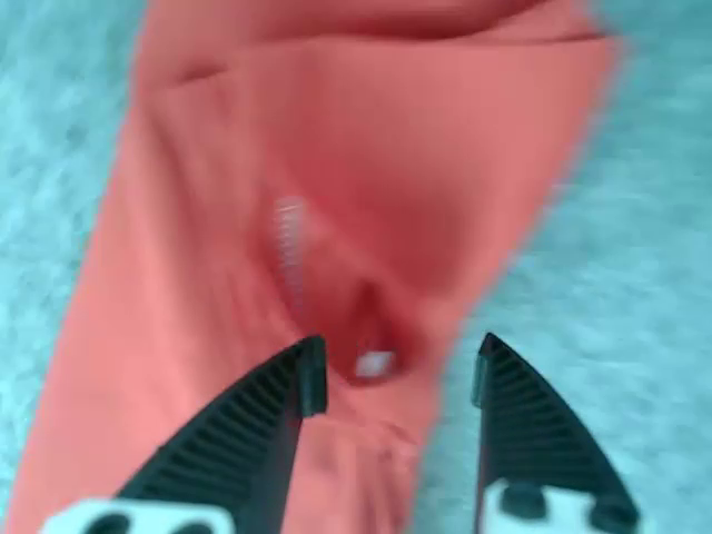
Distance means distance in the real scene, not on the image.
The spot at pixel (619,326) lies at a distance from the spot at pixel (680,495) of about 77 millimetres.
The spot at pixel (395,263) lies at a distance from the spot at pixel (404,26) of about 71 millimetres.
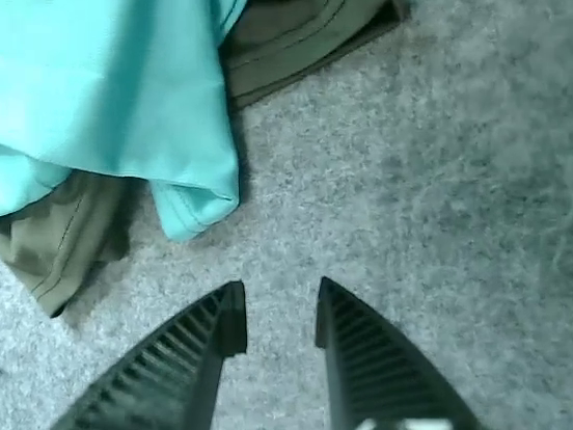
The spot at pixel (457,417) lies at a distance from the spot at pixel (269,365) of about 133 millimetres.
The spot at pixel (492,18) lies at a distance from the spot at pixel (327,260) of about 109 millimetres.
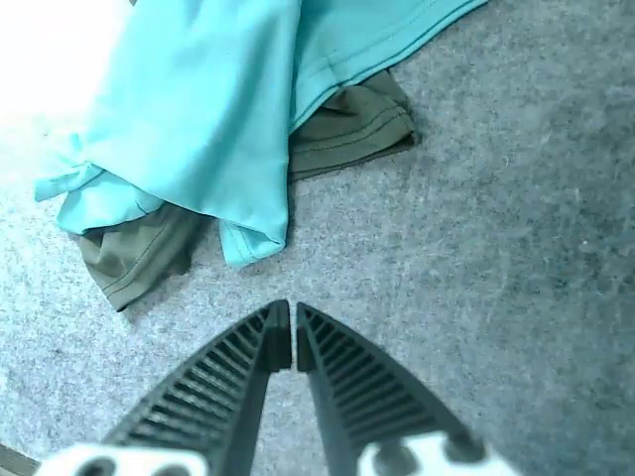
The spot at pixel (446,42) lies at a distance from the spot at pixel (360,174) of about 90 millimetres.
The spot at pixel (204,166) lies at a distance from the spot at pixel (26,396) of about 223 millimetres.
